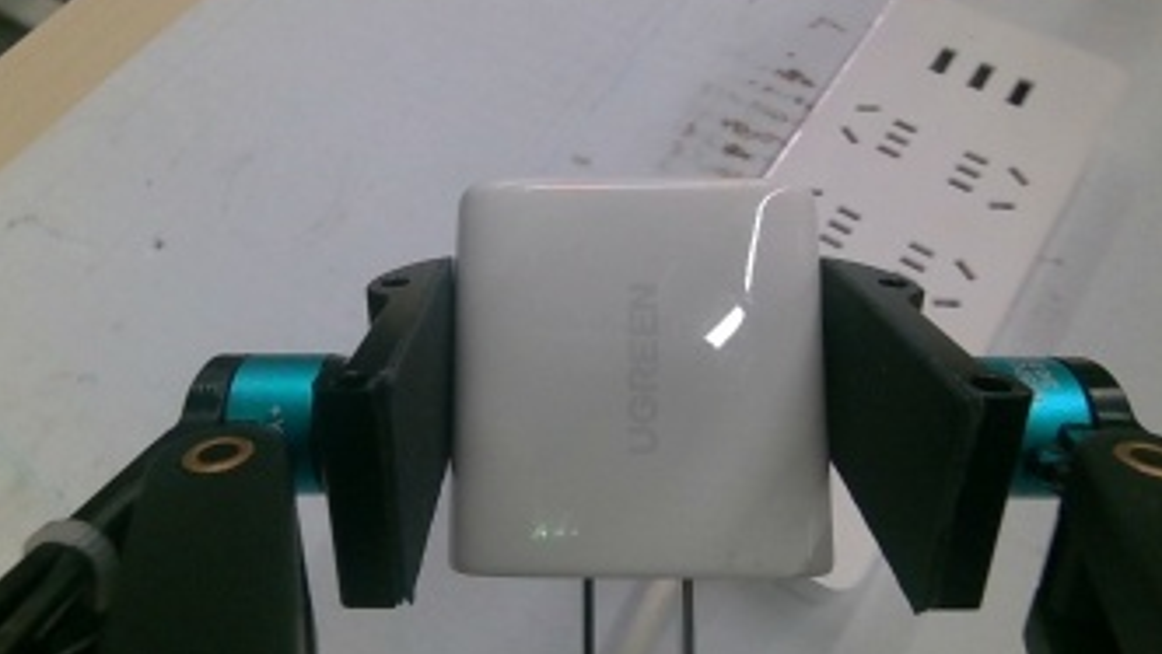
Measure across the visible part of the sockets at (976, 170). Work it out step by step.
Real size ≈ 8.5 cm
Endpoints: (831, 87), (1059, 218)
Size in pixels = √((1059 - 831)² + (218 - 87)²) = 263 px
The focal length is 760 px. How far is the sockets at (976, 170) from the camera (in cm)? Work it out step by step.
Distance from the camera = focal length · real size / size in pixels = 760 · 8.5 / 263 = 24.6 cm
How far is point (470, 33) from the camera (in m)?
0.337
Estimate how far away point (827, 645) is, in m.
0.219
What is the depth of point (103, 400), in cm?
27.6
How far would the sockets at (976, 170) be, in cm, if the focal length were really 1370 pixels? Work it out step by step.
Distance from the camera = focal length · real size / size in pixels = 1370 · 8.5 / 263 = 44.3 cm
